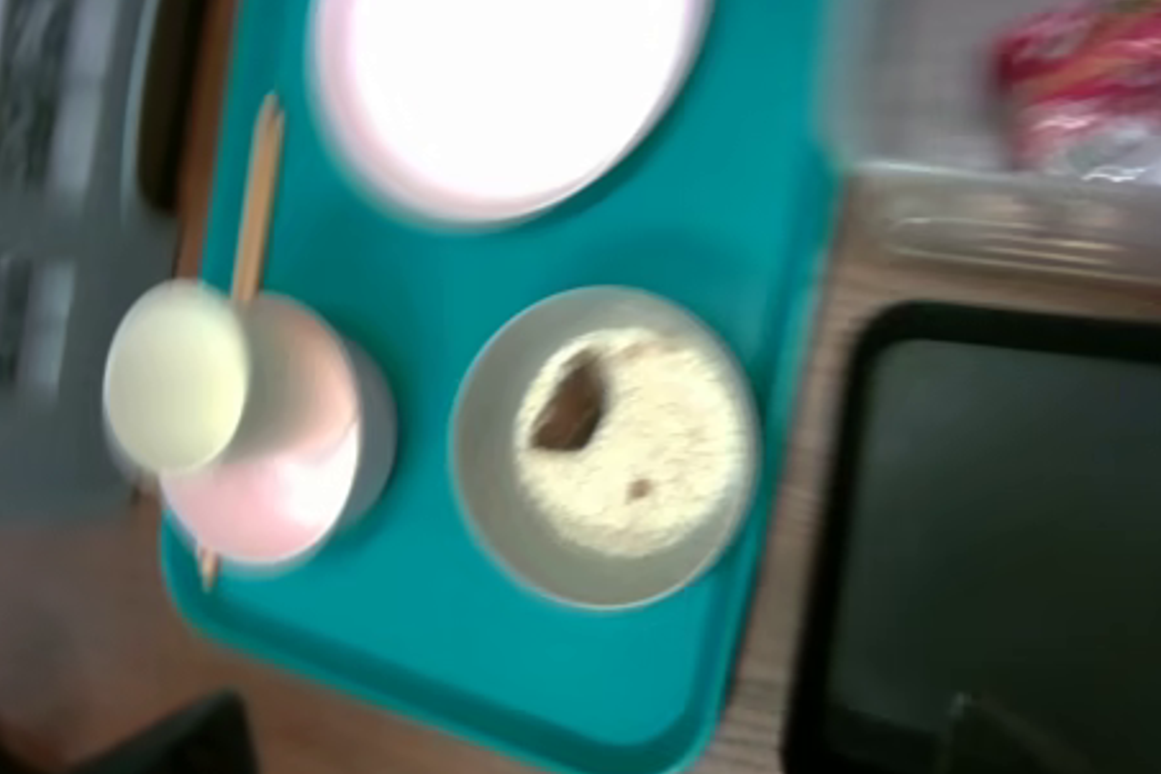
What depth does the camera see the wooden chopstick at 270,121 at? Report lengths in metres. 0.418
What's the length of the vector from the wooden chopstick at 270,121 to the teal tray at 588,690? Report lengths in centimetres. 31.9
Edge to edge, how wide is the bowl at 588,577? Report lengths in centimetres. 12.4
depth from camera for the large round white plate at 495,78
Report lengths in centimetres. 37.1
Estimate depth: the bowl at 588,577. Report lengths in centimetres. 33.9
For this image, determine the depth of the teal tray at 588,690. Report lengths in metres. 0.365
